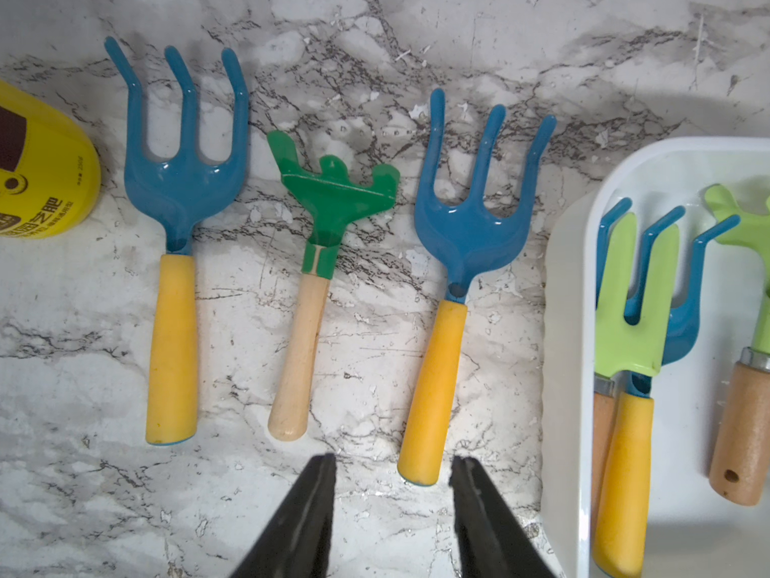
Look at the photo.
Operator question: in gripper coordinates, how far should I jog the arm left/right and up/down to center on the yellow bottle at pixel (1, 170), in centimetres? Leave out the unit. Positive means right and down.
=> [-17.4, -6.0]
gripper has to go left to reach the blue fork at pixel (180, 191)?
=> yes
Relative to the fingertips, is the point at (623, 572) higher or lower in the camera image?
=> lower
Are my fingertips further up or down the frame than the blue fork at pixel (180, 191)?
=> down
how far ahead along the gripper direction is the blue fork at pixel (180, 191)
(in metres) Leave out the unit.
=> 0.142
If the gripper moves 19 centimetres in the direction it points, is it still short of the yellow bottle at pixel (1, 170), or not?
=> no
